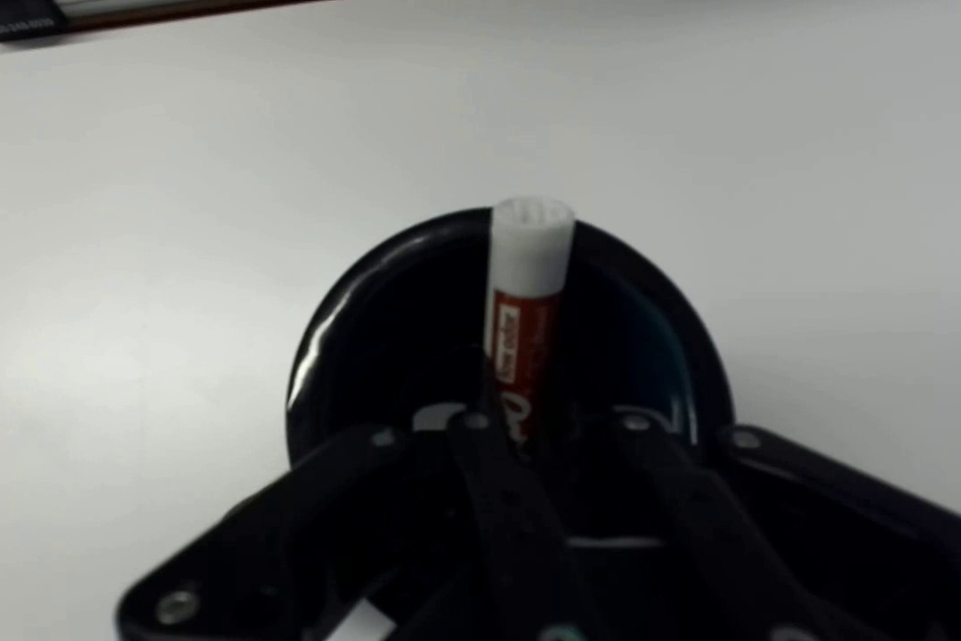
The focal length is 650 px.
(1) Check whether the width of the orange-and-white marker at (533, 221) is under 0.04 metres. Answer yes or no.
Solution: yes
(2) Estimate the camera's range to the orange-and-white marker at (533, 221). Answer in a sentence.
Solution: Its depth is about 0.147 metres.
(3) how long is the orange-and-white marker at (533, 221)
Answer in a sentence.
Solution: My estimate is 0.062 metres.
